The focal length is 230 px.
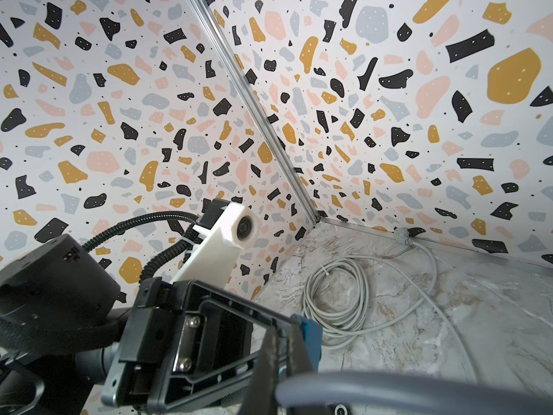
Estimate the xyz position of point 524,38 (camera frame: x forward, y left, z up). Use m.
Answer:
(0.279, -0.310, 0.196)

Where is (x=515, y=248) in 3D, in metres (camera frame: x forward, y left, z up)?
(0.447, -0.473, -0.076)

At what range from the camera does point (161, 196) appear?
0.644m

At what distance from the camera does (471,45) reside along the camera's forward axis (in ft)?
1.037

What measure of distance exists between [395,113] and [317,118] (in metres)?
0.200

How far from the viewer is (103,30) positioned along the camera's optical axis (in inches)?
21.33

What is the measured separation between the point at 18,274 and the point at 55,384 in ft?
0.290

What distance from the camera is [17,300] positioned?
0.470 feet

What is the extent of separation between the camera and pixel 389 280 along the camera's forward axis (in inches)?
21.49

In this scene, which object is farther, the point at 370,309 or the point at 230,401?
the point at 370,309

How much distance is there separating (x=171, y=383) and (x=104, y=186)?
1.948 feet

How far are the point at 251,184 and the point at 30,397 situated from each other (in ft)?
2.118

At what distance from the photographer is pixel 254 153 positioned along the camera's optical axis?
76.7cm

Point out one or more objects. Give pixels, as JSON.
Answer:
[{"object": "coiled white cord", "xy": [337, 297]}]

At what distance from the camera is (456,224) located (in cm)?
50.8

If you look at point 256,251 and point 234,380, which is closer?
point 234,380

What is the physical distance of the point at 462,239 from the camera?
0.518m

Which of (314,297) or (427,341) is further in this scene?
(314,297)
